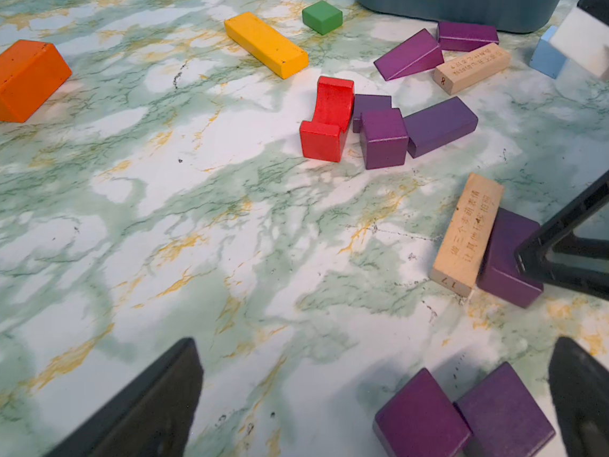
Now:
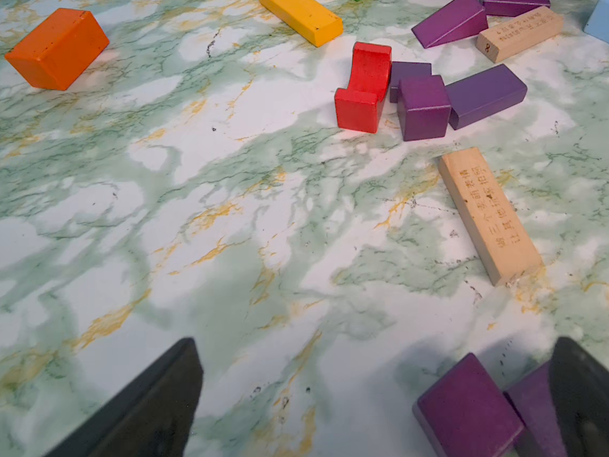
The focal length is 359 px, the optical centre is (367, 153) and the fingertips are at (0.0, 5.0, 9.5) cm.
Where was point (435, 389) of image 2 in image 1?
[391, 405]
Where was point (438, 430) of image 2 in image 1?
[394, 443]
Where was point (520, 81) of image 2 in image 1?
[472, 112]
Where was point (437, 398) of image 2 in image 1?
[394, 413]
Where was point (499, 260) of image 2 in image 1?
[453, 280]
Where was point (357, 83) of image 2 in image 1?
[321, 115]
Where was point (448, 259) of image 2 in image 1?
[406, 281]
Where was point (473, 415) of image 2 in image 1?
[425, 427]
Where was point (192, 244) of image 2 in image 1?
[157, 277]
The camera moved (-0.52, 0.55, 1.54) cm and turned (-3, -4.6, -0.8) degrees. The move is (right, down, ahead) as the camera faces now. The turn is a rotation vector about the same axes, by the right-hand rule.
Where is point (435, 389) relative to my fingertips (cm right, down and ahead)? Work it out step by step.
Same point in image 1: (391, 405)
Lens distortion: small
With the camera's turn undone = (391, 405) rotated by (3, 4.6, 0.8) degrees = (416, 380)
Parallax in x = 416 − 435 = -19 px
Pixels from centre = 416 − 367 = 49 px
Depth = (focal length × move right − pixels from centre × move ahead) / parallax = (359 × (-0.52) − 49 × 1.54) / (-19) = (-186.68 − 75.46) / (-19) = -262.14 / (-19) = 13.8 cm
Right of the camera ≈ 2.6 cm
Down from the camera ≈ 8.5 cm
From the fingertips = (right, down, depth) − fingertips = (2.6, 8.5, 13.8) − (0.0, 5.0, 9.5) = (2.6, 3.5, 4.3) cm
Between the fingers? no
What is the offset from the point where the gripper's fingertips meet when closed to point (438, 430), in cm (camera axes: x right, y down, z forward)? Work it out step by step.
Same point in image 1: (394, 443)
Lens distortion: small
With the camera's turn undone = (394, 443) rotated by (3, 4.6, 0.8) degrees = (418, 416)
Parallax in x = 418 − 438 = -20 px
Pixels from centre = 418 − 367 = 51 px
Depth = (focal length × move right − pixels from centre × move ahead) / parallax = (359 × (-0.52) − 51 × 1.54) / (-20) = (-186.68 − 78.54) / (-20) = -265.22 / (-20) = 13.3 cm
Right of the camera ≈ 2.6 cm
Down from the camera ≈ 9.7 cm
From the fingertips = (right, down, depth) − fingertips = (2.6, 9.7, 13.3) − (0.0, 5.0, 9.5) = (2.6, 4.7, 3.8) cm
Between the fingers? no
